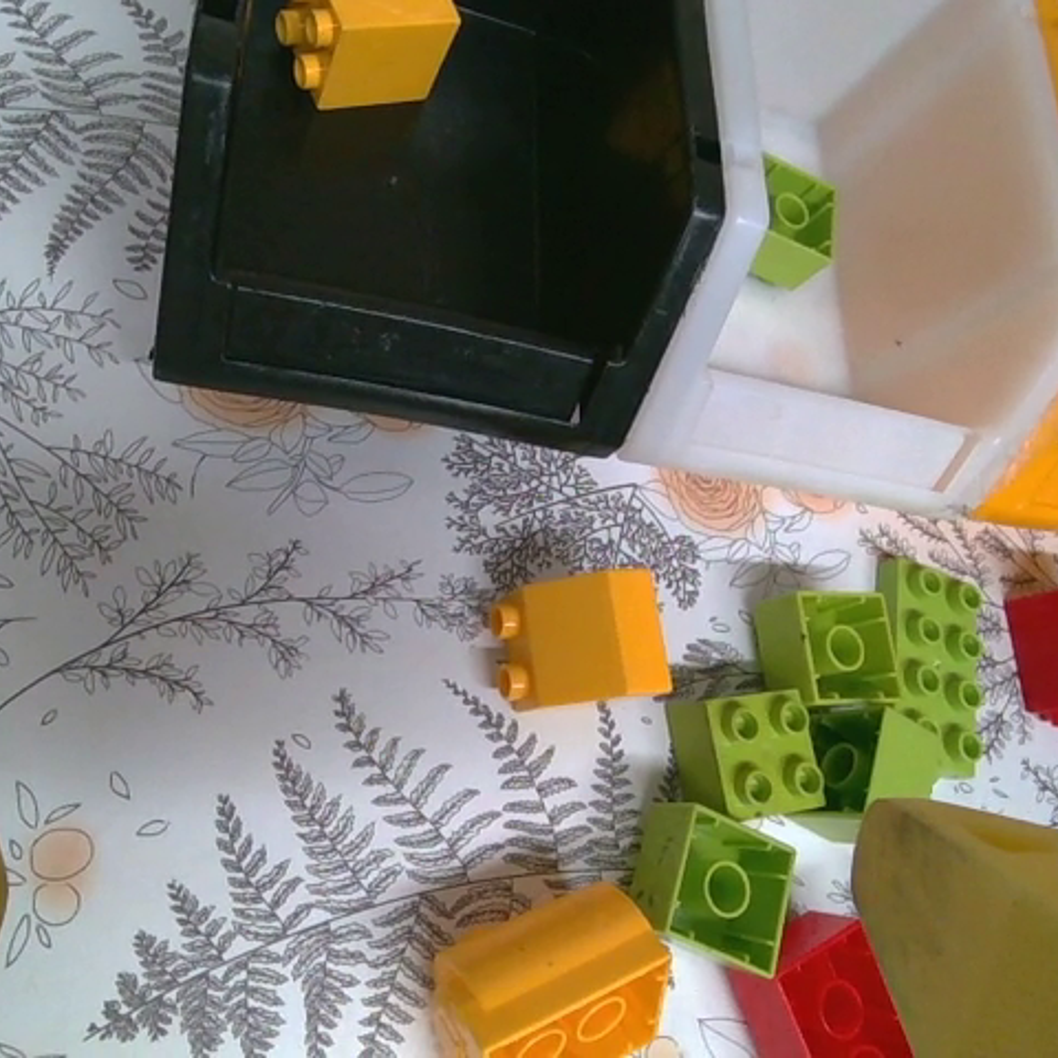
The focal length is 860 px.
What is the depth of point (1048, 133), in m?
0.25
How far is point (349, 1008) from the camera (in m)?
0.20
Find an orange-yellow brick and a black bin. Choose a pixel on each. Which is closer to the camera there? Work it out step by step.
Orange-yellow brick: pixel (567, 979), depth ≈ 17.9 cm
Black bin: pixel (474, 258), depth ≈ 26.3 cm
Compare the depths: 17.9 < 26.3
Closer: orange-yellow brick
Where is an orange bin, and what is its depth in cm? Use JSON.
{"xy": [1056, 486], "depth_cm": 25.9}
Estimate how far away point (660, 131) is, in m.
0.21
